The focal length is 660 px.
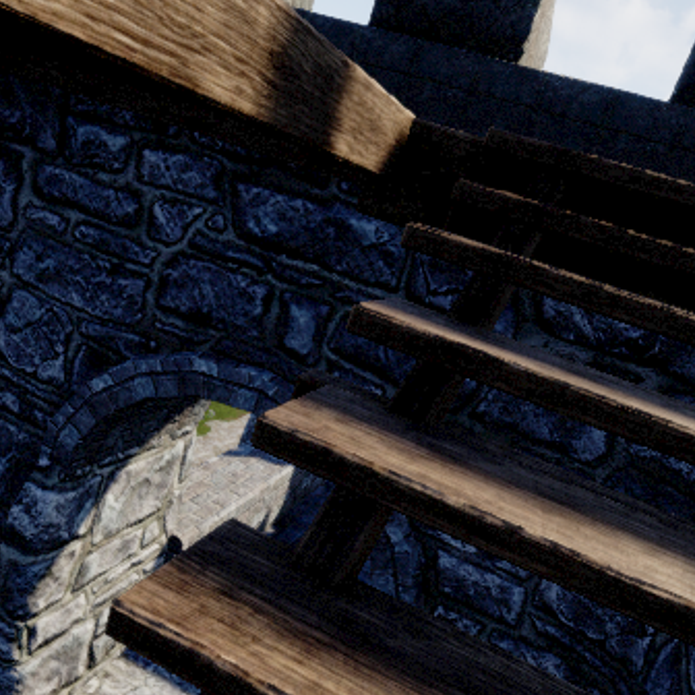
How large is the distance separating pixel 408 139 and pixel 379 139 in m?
0.30

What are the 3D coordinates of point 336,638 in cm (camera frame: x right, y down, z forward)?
(-2, 43, 95)

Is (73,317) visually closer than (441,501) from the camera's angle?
No

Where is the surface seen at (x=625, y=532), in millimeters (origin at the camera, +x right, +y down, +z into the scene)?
(483, 326, 1134)

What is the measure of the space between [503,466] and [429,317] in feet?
1.40

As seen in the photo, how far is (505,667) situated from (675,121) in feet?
16.4

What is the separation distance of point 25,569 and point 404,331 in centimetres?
525

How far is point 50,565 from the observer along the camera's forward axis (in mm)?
5552

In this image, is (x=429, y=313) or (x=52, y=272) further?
(x=52, y=272)

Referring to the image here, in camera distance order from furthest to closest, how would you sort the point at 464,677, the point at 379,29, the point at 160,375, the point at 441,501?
the point at 379,29 > the point at 160,375 > the point at 441,501 > the point at 464,677

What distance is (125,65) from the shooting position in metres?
1.11

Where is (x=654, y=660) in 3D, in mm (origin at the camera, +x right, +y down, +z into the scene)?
(1764, 1812, 3681)

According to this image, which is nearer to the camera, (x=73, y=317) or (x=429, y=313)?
(x=429, y=313)

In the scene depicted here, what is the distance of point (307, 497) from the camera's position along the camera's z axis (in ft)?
38.9

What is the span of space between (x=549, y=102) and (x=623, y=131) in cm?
60

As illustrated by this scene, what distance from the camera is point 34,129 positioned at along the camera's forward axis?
5107mm

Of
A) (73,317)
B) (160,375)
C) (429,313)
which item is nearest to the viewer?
(429,313)

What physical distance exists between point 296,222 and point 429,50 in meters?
2.10

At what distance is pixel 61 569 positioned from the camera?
5.72 meters

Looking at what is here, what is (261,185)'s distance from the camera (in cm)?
454

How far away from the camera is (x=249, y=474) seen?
968 cm

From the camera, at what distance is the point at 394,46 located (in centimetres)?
562

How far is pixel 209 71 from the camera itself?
1.31 m
